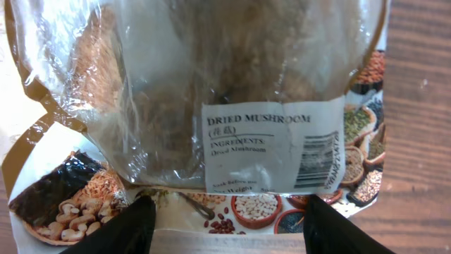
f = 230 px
Q: In this wrist-cam shot, is the white barcode label at (275, 143) right of the fingers? True or false?
A: true
Q: Give me the side offset to the Pantree snack bag at (201, 83), measured from the fingertips. Answer in a sentence.
A: I'd say 6 mm left.
Q: As seen by the hand camera, should the hand move up or down to line up on the white barcode label at (275, 143)? Tell me briefly.
A: Looks like up.
